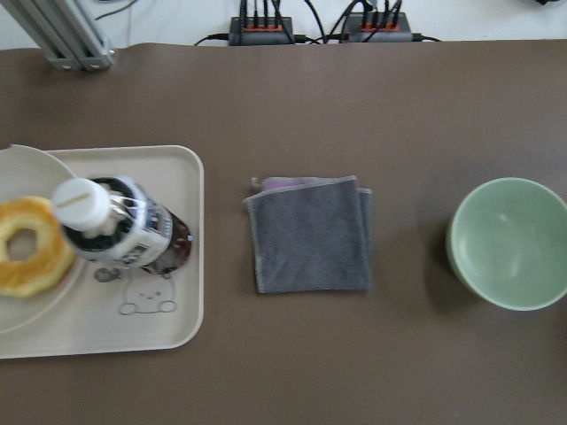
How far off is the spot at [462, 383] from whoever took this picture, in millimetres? As far as I can tell, the spot at [462, 383] is 434 millimeters from the camera.
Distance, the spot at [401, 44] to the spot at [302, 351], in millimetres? The 3D distance between the spot at [401, 44] and the spot at [302, 351] comes to 389 millimeters.
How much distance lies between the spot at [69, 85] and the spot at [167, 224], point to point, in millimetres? The distance separating the spot at [69, 85] and the spot at [167, 224] is roughly 260 millimeters.
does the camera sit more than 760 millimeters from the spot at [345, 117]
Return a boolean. False
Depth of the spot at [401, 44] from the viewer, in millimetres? The distance between the lens and the spot at [401, 44] is 515 millimeters.
